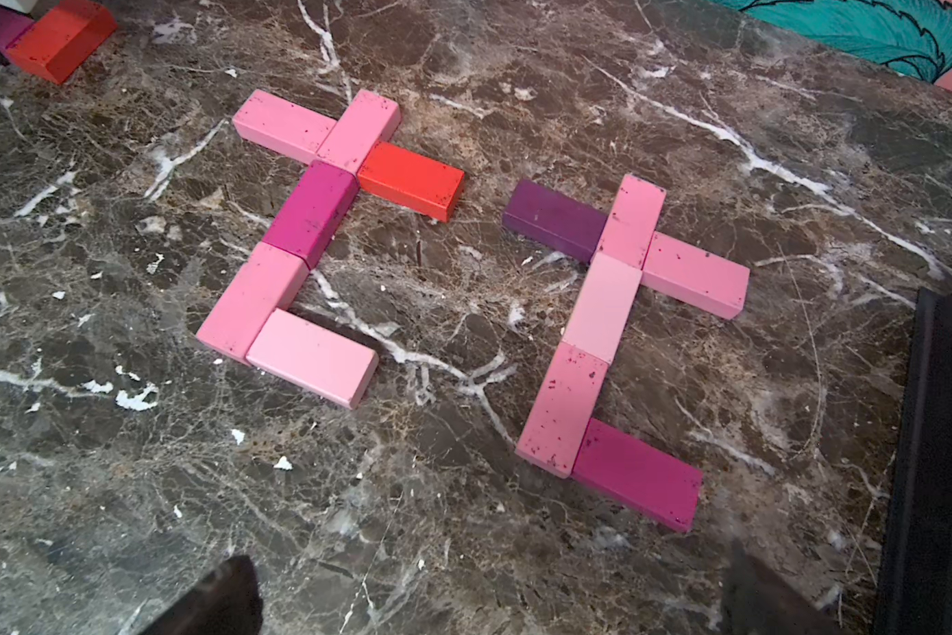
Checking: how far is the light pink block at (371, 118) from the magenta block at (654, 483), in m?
0.262
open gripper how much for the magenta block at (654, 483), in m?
0.030
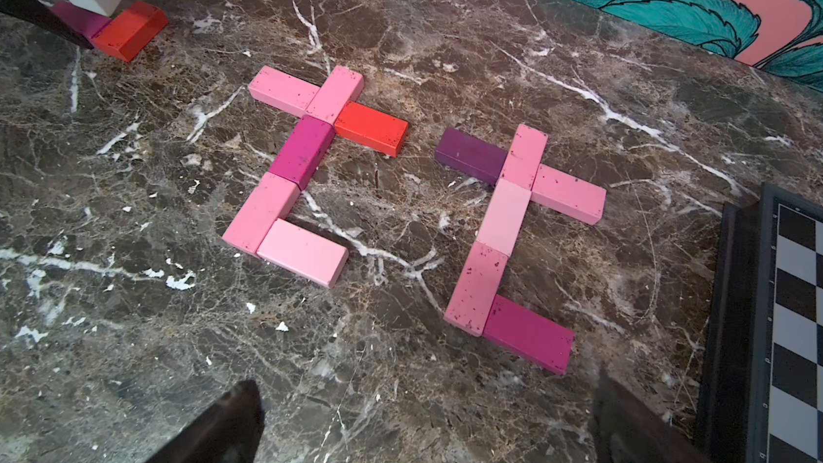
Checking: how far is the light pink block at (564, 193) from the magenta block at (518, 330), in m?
0.116
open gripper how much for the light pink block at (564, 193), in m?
0.031
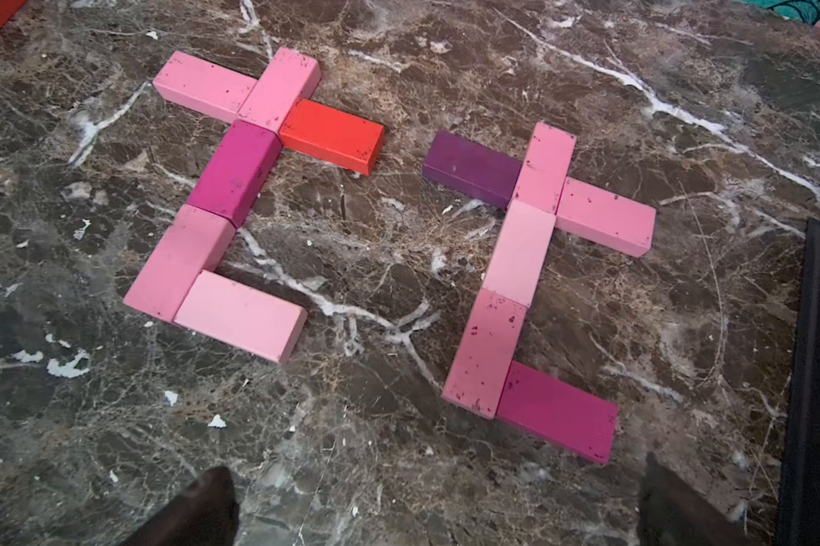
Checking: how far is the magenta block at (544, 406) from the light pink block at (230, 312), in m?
0.173
